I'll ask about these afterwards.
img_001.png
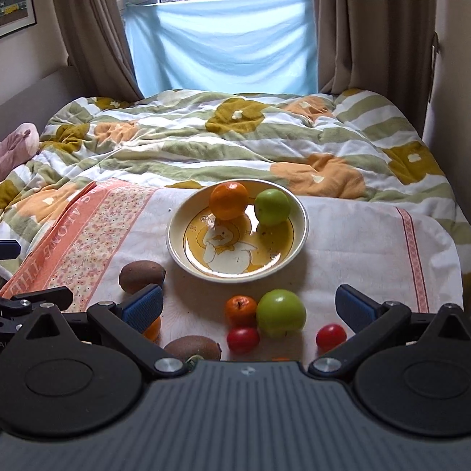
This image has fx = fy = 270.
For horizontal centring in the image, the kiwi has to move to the right.
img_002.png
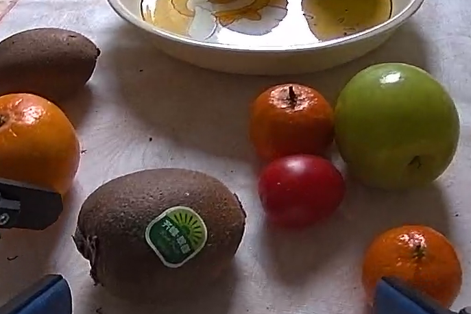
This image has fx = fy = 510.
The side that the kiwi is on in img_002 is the left.
